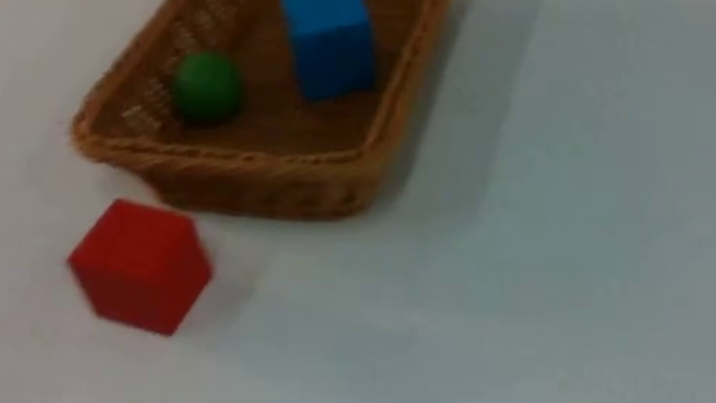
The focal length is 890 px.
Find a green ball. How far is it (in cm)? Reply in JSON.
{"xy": [207, 84], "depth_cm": 55.5}
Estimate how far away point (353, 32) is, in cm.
55.8
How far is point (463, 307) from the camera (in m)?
0.492
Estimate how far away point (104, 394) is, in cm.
46.8
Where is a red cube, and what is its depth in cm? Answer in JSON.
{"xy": [141, 268], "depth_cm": 45.8}
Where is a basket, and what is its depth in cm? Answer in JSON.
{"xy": [295, 159], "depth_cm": 47.9}
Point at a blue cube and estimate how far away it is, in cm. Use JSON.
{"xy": [330, 34], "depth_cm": 55.4}
